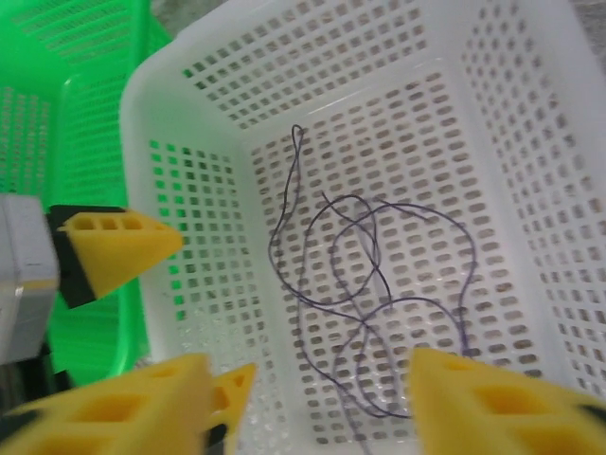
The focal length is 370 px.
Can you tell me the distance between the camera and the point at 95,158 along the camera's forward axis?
41.9cm

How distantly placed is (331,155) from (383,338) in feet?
0.49

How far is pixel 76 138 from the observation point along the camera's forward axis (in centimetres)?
43.5

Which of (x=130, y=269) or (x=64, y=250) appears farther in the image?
(x=130, y=269)

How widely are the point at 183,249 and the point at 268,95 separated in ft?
0.45

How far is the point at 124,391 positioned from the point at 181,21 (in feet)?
1.38

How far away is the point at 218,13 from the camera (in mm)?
235

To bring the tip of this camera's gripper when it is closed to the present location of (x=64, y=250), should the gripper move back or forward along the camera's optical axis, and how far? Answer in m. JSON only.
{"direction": "forward", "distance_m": 0.095}

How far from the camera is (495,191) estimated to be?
0.828ft

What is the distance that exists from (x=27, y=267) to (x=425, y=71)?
278mm

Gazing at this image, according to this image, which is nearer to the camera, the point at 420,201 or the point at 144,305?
the point at 144,305

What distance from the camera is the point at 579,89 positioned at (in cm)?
16.0

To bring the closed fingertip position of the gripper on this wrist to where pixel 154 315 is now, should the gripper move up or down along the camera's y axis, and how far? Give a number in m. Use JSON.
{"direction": "down", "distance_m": 0.021}

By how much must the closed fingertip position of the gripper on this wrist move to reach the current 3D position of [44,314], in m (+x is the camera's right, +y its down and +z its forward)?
(-0.112, 0.001, 0.063)

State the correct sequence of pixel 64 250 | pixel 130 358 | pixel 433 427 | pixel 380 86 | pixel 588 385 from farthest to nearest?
pixel 380 86, pixel 130 358, pixel 588 385, pixel 64 250, pixel 433 427

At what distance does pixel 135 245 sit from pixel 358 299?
0.16 meters

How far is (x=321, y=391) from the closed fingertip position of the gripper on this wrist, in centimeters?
22.0

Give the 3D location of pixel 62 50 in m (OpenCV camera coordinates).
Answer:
(-0.268, -0.196, 0.406)

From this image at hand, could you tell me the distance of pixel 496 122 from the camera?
24.2cm

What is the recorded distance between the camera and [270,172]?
325 millimetres

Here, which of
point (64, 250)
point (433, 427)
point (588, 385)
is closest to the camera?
point (433, 427)

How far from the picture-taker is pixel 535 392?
69 mm

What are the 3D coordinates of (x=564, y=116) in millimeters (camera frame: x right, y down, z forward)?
(123, -53, 173)

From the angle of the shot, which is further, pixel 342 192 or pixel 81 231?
pixel 342 192

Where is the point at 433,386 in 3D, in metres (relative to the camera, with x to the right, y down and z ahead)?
(0.028, 0.034, 0.080)

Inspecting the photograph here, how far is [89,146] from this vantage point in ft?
1.39

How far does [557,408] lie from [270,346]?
0.26 m
